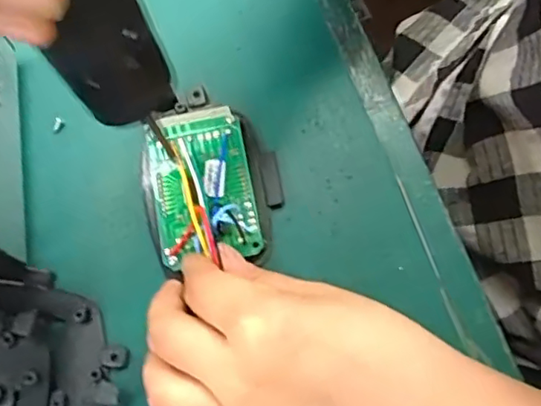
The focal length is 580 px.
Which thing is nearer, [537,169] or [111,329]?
[111,329]

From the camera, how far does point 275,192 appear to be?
11.69 inches

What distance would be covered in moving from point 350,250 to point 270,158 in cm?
6.3

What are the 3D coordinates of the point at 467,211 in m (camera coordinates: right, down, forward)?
(0.134, 0.006, 0.391)

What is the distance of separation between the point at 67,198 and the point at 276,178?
108 millimetres

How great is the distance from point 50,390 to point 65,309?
3.7 cm

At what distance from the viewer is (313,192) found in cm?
29.9

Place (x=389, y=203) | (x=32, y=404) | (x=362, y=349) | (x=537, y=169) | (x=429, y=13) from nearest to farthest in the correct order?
1. (x=362, y=349)
2. (x=32, y=404)
3. (x=389, y=203)
4. (x=537, y=169)
5. (x=429, y=13)

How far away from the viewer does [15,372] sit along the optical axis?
0.265 meters

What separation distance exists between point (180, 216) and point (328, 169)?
0.264 ft

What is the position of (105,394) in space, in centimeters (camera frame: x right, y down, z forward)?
(-7.5, 8.6, 26.0)

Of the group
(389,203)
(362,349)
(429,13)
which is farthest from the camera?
(429,13)

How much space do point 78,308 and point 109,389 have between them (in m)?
0.043

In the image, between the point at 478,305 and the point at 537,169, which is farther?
the point at 537,169

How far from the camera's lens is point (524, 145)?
363mm

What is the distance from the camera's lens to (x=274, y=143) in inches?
12.03

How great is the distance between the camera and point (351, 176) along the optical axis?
11.89 inches

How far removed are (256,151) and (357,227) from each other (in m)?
0.065

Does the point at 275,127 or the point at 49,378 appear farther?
the point at 275,127

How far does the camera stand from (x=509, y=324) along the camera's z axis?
1.343 feet

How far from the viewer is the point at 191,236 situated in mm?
283

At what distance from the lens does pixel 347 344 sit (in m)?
0.211

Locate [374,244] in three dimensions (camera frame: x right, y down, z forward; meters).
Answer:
(0.053, 0.021, 0.292)
